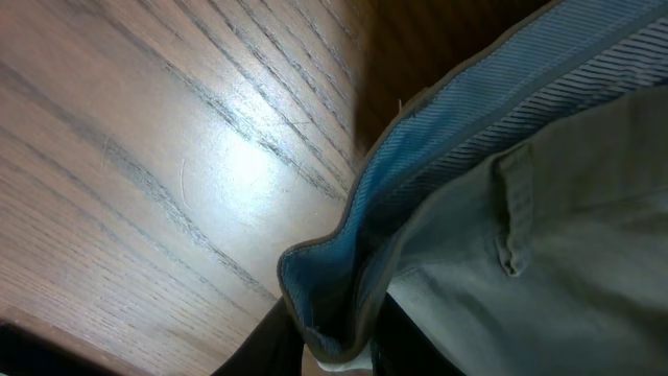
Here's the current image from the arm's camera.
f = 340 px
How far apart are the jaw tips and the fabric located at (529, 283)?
About 3.7in.
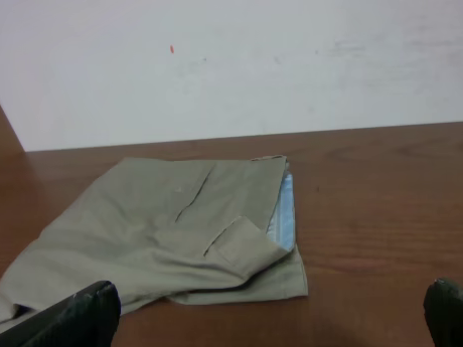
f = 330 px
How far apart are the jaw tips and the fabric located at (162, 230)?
About 11.3in.
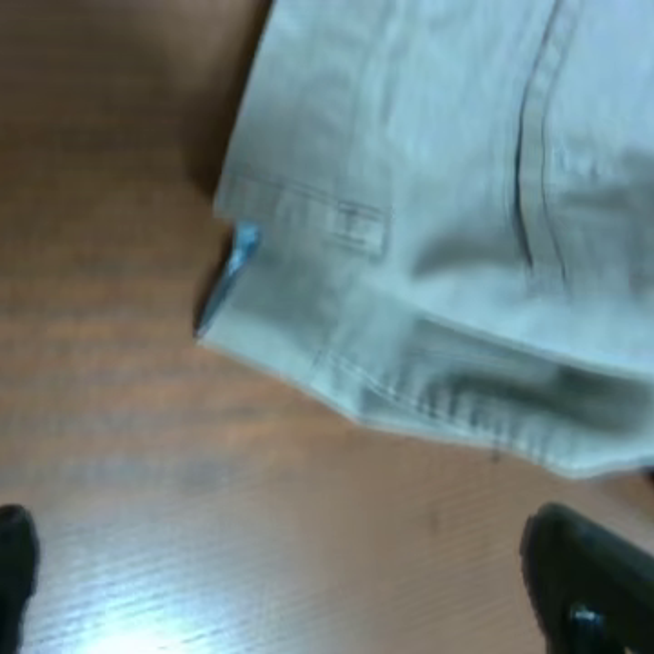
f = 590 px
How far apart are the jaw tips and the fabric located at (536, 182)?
About 7.4in.
